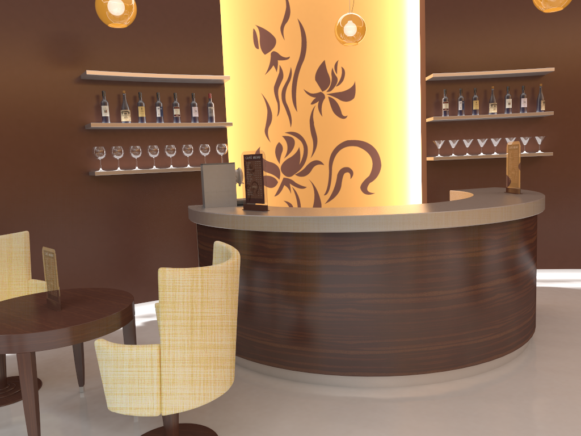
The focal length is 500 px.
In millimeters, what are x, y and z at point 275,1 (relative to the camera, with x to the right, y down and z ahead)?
(-176, -2531, 5882)

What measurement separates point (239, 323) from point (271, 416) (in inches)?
30.6

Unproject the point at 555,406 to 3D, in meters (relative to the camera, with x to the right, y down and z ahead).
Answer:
(1.49, 1.06, 2.84)

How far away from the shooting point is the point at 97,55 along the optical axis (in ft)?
15.0

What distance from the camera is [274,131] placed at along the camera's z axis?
604cm

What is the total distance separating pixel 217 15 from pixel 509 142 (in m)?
3.04

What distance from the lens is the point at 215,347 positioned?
2.29 metres

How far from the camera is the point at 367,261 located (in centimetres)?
303

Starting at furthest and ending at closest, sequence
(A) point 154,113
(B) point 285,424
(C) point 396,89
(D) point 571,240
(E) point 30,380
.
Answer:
(C) point 396,89, (D) point 571,240, (A) point 154,113, (B) point 285,424, (E) point 30,380

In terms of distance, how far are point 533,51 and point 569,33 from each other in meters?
0.39

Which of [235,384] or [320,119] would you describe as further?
[320,119]

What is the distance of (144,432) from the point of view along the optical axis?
2.74 metres

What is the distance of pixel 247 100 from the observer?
5947mm

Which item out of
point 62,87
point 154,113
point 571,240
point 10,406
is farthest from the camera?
point 571,240

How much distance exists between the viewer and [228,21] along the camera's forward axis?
582 cm

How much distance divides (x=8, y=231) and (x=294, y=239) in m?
2.66

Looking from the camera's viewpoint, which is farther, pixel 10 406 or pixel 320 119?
pixel 320 119

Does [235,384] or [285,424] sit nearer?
[285,424]

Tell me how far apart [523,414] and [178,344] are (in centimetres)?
194

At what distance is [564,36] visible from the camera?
17.6 ft

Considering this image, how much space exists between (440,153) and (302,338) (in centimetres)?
325

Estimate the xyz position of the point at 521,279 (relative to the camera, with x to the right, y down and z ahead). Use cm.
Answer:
(158, 42, 343)

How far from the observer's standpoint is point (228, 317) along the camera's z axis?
2.35 meters
